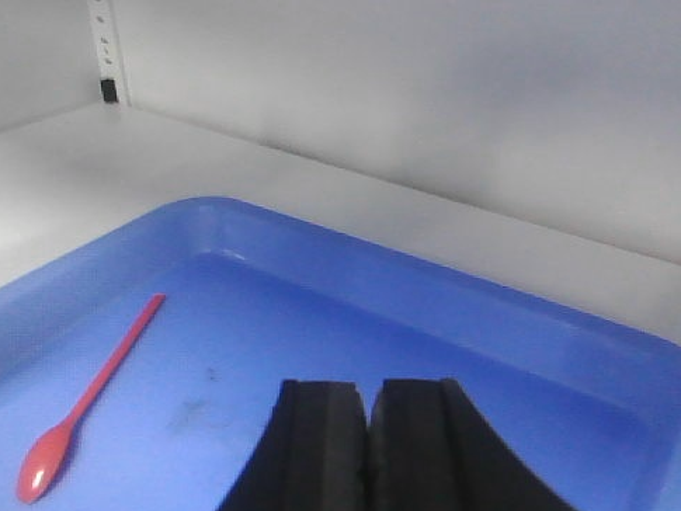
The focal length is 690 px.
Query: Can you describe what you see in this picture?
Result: A red spoon lies in a large blue tray on a pale surface, with my dark gripper fingers in the foreground and a pale wall behind.
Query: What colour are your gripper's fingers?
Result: Black
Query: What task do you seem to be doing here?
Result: I seem to be either picking up a utensil from a container or having just put it there.
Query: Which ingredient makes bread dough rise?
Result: Yeast
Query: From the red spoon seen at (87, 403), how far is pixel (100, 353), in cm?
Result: It comes to 3.7 cm.
